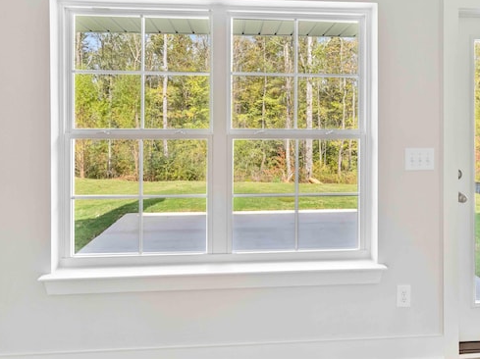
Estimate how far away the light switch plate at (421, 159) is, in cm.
186.1
